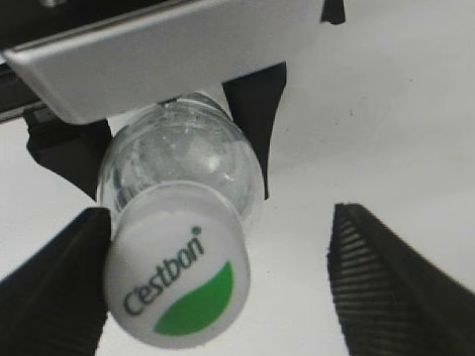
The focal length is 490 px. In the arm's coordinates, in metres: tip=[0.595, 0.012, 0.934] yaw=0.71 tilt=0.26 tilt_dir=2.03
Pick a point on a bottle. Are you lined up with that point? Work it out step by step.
Bottle: pixel (182, 188)
Where the gripper would land: (224, 243)
Gap right in the picture ≈ -0.010 m
Gap up in the picture ≈ 0.016 m
Picture right, in the arm's axes = (cos(yaw), sin(yaw)) = (cos(0.71), sin(0.71)) = (0.758, 0.652)
Picture up, in the arm's axes = (-sin(yaw), cos(yaw)) = (-0.652, 0.758)
Move = gap right × picture right + gap up × picture up = -0.010 × (0.758, 0.652) + 0.016 × (-0.652, 0.758) = (-0.018, 0.006) m
Goal = tip + move = (0.595, 0.012) + (-0.018, 0.006) = (0.577, 0.018) m
Distance to move = √((-0.018)² + 0.006²) = 0.019 m
Lined up (within 0.02 m)? 0.019 < 0.02, so yes
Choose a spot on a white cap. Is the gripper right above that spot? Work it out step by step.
White cap: pixel (178, 275)
Where the gripper would land: (224, 243)
Gap right in the picture ≈ -0.012 m
Gap up in the picture ≈ 0.003 m
Picture right, in the arm's axes = (cos(yaw), sin(yaw)) = (cos(0.71), sin(0.71)) = (0.758, 0.652)
Picture up, in the arm's axes = (-sin(yaw), cos(yaw)) = (-0.652, 0.758)
Move = gap right × picture right + gap up × picture up = -0.012 × (0.758, 0.652) + 0.003 × (-0.652, 0.758) = (-0.011, -0.006) m
Goal = tip + move = (0.595, 0.012) + (-0.011, -0.006) = (0.584, 0.006) m
Distance to move = √((-0.011)² + (-0.006)²) = 0.013 m
Lined up (within 0.02 m)? 0.013 < 0.02, so yes
